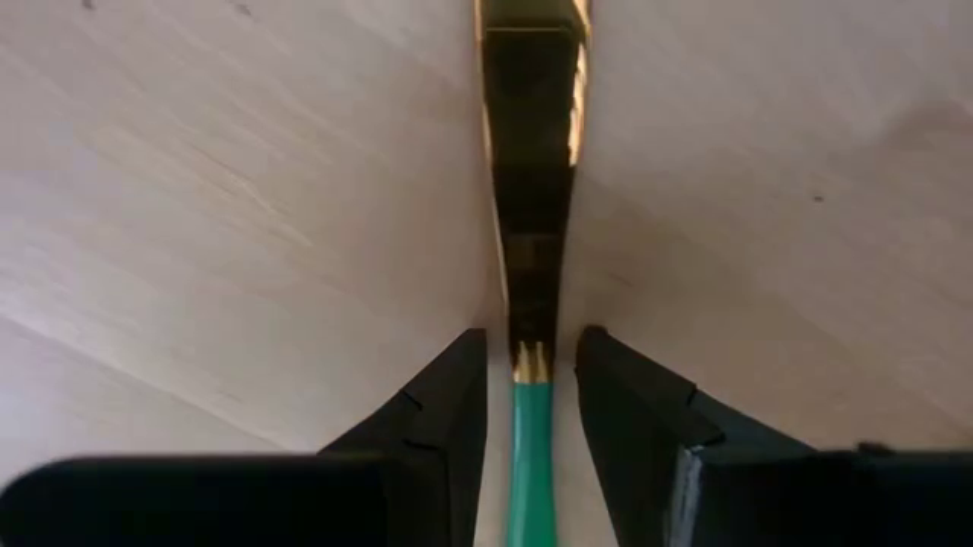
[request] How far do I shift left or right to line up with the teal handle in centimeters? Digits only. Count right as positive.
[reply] 0.2
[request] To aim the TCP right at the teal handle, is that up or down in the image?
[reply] down
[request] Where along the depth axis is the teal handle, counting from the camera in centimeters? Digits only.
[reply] 11.6
